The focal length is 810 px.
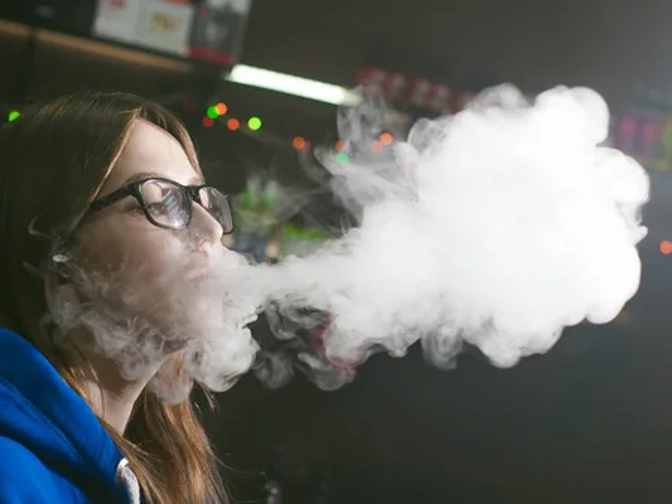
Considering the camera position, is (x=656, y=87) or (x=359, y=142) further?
(x=656, y=87)

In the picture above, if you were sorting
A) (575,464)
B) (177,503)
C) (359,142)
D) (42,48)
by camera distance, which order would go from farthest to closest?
(575,464), (42,48), (359,142), (177,503)

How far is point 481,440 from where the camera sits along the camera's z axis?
12.9ft

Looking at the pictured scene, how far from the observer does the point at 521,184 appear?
1716mm

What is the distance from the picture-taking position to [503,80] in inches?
167

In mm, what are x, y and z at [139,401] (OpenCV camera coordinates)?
(-323, 246, 1316)

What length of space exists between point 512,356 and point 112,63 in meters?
2.32

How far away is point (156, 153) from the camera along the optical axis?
114 centimetres

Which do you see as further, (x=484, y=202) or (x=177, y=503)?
(x=484, y=202)

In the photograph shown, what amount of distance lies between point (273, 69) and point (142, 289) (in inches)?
117

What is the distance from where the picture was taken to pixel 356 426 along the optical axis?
3.73 meters

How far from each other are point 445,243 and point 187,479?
2.38ft

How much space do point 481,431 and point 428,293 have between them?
2416mm

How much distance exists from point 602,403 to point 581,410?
0.12 metres

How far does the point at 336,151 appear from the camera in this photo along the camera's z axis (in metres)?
3.69

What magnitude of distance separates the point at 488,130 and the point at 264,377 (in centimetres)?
209

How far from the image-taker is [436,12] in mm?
4241

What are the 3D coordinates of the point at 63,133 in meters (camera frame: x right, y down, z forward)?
(-0.37, -0.16, 1.08)

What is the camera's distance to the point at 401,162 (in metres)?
1.77

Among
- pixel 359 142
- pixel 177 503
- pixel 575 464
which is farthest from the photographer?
pixel 575 464

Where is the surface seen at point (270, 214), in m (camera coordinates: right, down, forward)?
(-0.28, -0.16, 3.44)

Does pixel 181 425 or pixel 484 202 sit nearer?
pixel 181 425

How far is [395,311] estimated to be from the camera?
171 centimetres
